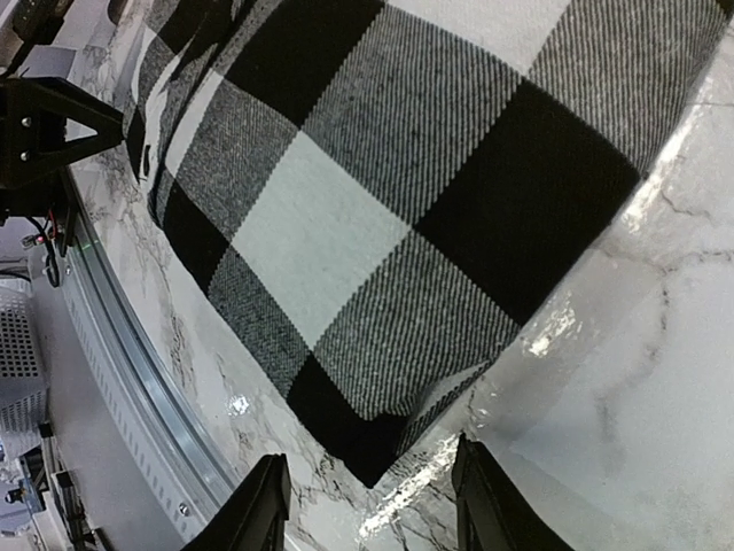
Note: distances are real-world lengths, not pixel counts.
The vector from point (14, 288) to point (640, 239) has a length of 82 centimeters.
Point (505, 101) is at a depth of 7 centimeters.
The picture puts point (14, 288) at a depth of 53 centimeters.
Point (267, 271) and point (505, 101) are 7 centimeters apart.
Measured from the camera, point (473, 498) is 8 centimeters away.
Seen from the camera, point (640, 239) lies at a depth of 8 centimeters.
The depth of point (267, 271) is 10 centimeters.
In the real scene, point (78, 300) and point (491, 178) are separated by 40 centimeters, point to point.
